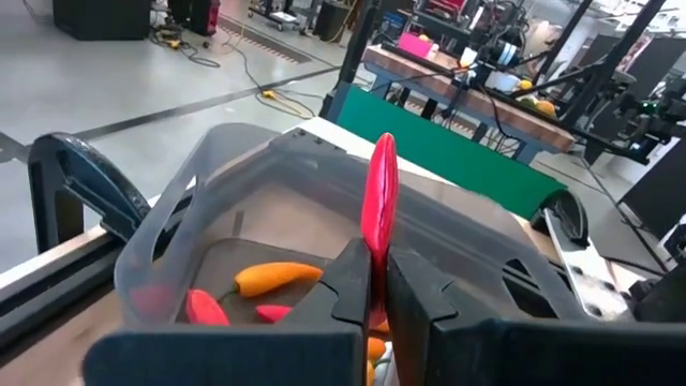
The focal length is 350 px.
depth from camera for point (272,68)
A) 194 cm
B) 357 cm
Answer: B) 357 cm
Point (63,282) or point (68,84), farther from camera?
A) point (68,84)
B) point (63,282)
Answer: A) point (68,84)
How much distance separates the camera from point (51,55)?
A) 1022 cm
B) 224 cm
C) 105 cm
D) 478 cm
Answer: B) 224 cm
